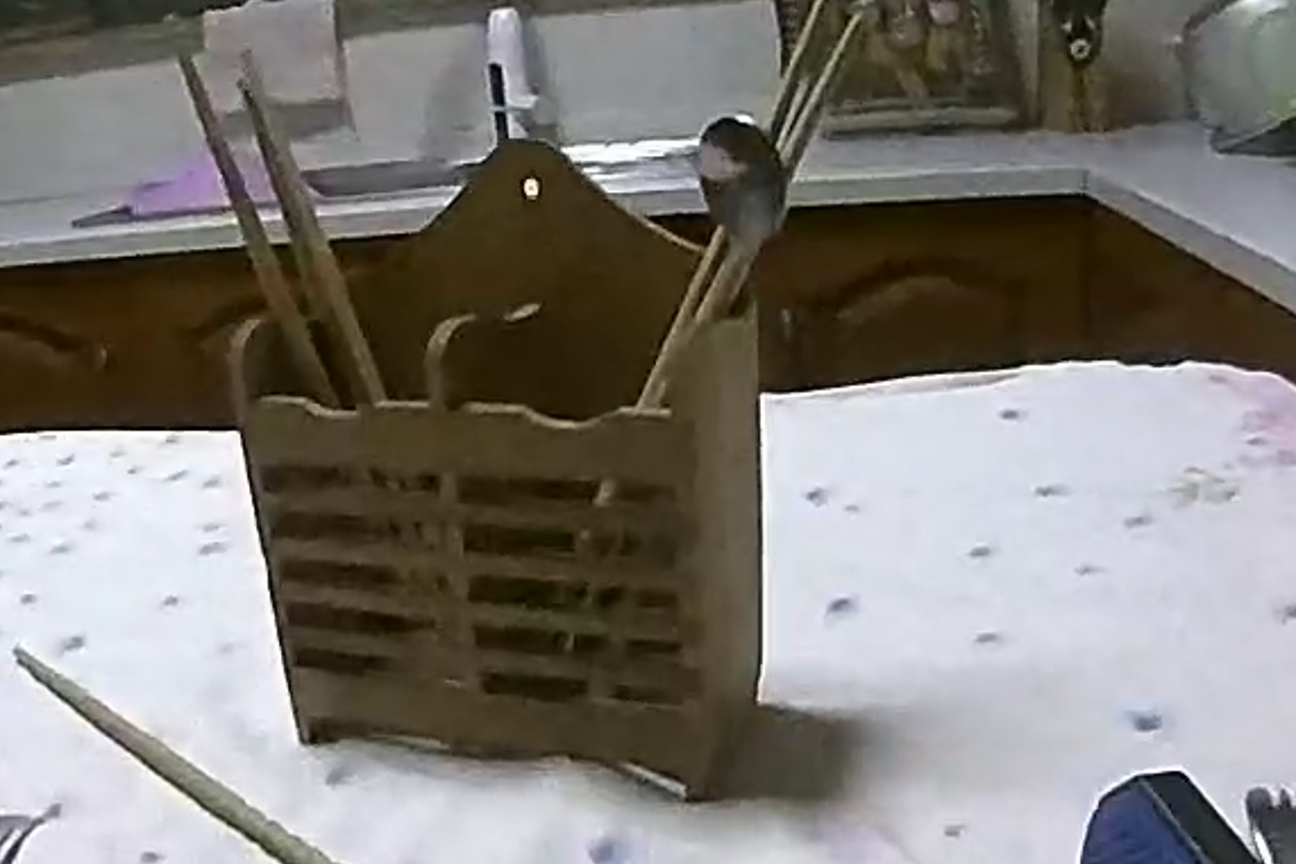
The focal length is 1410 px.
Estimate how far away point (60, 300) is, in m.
1.598
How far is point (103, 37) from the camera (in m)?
2.110
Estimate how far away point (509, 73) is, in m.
1.855
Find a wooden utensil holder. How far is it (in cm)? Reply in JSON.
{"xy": [507, 570], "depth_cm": 40.3}
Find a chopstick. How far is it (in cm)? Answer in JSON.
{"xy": [166, 763], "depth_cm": 43.0}
